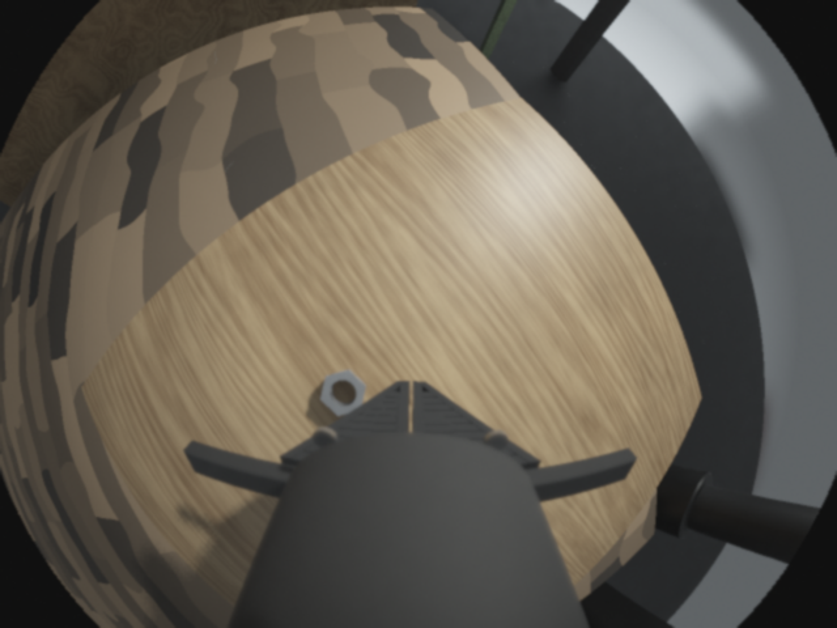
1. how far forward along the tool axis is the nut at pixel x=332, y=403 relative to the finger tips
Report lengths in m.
0.01 metres
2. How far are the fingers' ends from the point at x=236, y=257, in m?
0.12 metres
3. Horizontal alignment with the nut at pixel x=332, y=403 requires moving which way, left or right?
left
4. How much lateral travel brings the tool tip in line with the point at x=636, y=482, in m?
0.19 metres right
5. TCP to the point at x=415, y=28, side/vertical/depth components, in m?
0.00 metres right; 0.32 metres up; 0.18 metres forward
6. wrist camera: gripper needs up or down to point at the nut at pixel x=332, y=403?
down
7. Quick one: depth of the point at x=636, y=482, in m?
0.15 metres
